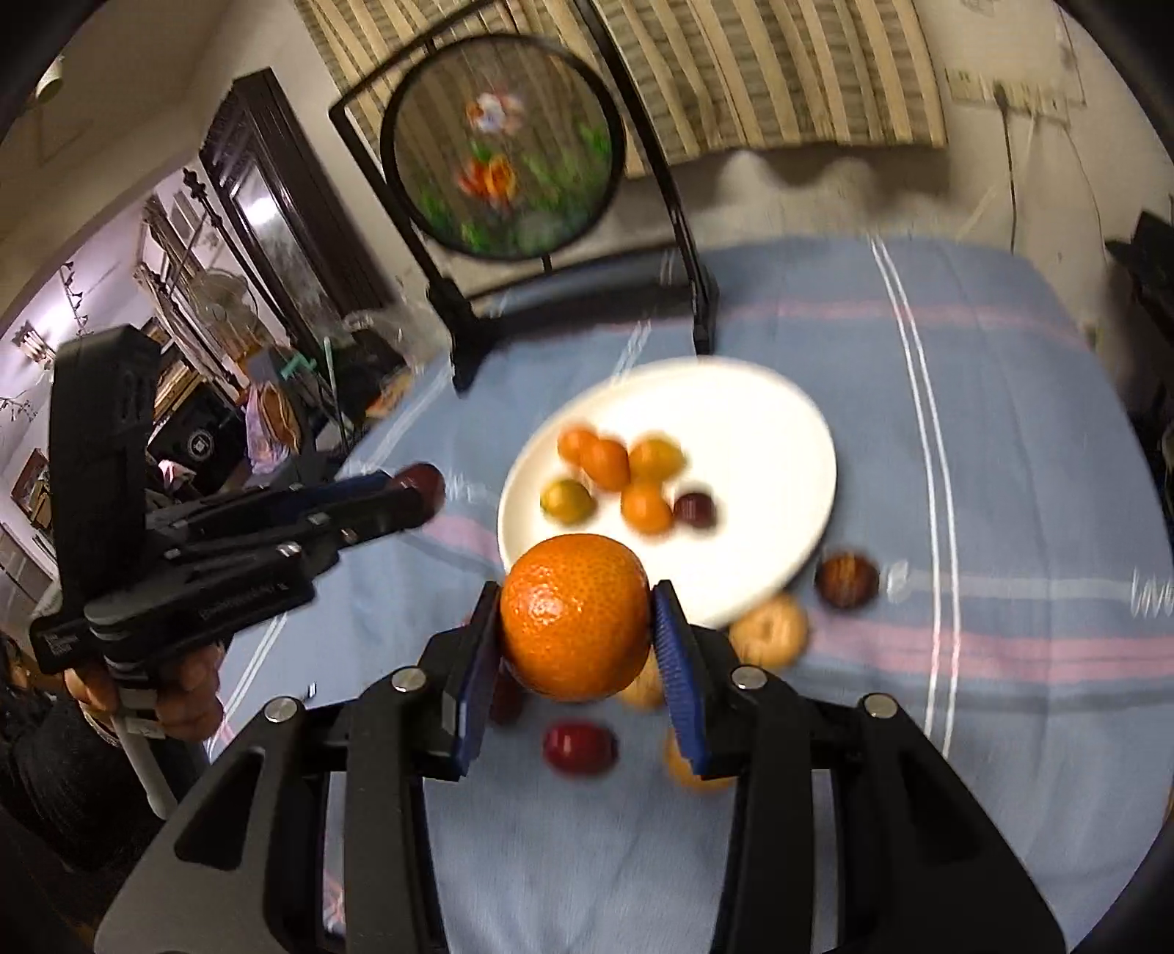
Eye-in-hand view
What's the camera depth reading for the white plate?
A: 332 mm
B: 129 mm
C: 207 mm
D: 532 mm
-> A
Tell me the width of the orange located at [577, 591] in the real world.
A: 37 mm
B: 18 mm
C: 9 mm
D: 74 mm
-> A
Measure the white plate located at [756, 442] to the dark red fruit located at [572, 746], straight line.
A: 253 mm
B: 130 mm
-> A
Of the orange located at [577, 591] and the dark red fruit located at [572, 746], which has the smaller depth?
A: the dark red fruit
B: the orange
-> B
